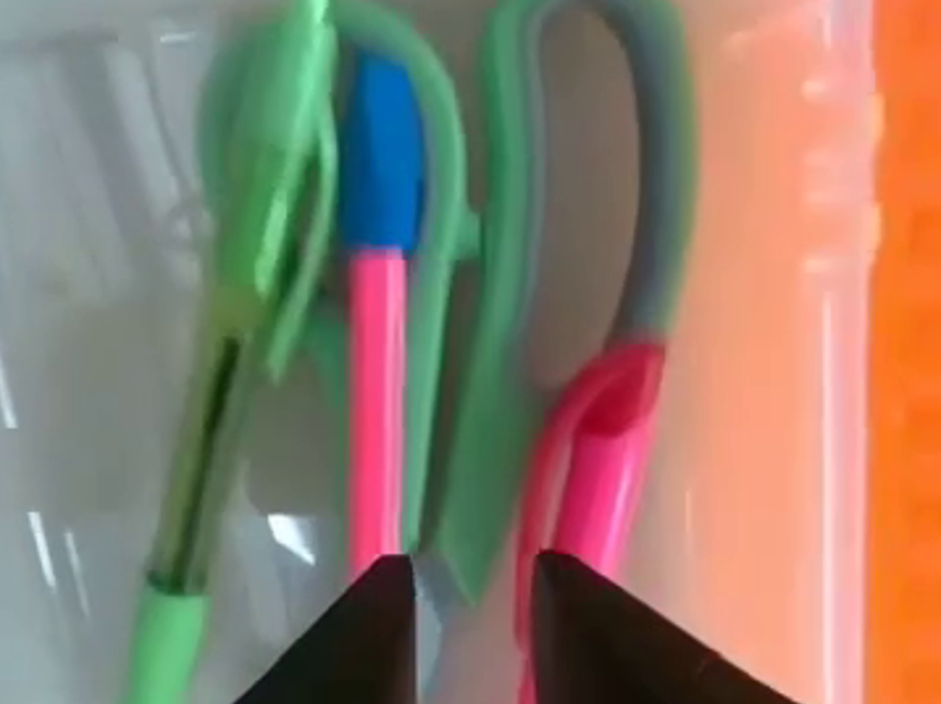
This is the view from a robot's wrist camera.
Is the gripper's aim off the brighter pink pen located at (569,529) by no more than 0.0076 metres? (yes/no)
no
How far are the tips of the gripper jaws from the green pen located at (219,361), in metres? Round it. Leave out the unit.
0.05
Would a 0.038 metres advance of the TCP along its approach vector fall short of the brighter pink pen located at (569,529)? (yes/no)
no
